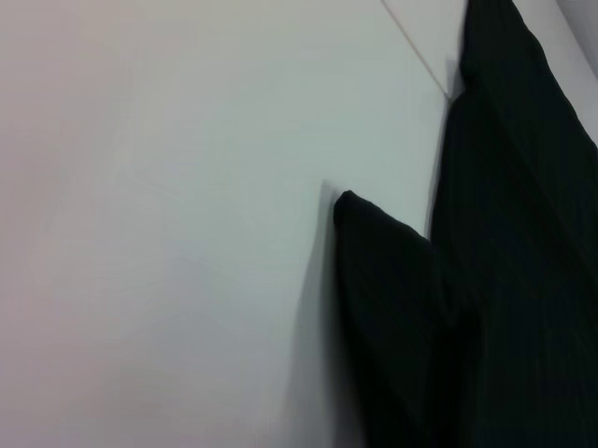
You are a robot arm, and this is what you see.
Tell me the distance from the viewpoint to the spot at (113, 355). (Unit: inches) Approximately 5.7 inches.
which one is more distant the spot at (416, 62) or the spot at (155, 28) The spot at (416, 62).
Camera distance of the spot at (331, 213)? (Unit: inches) Approximately 9.5 inches.
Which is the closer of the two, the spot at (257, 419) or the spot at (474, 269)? The spot at (257, 419).
